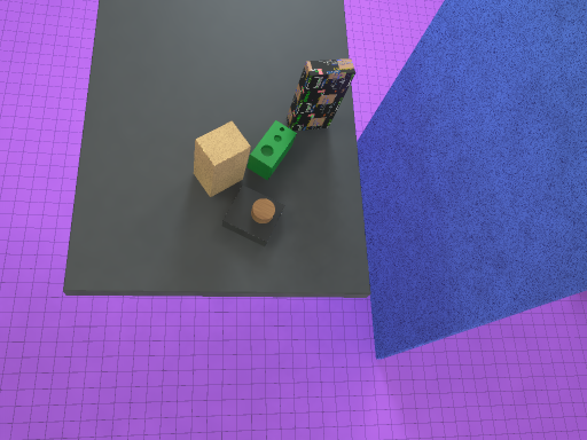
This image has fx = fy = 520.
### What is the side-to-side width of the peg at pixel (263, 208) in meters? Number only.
0.04

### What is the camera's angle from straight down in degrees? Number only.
24

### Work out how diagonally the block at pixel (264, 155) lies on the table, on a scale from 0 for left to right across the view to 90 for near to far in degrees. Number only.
60

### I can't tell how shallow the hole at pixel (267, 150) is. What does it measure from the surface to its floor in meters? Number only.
0.01

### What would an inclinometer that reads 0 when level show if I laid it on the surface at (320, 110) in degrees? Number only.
90

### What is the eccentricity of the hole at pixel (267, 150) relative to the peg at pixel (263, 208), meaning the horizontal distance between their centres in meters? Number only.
0.11

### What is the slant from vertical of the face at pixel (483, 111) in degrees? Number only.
0

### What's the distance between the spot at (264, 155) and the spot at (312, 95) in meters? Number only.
0.13

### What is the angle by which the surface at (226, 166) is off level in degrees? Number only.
89

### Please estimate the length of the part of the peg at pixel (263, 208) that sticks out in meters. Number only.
0.02

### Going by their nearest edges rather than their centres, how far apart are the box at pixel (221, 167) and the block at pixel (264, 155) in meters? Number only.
0.02

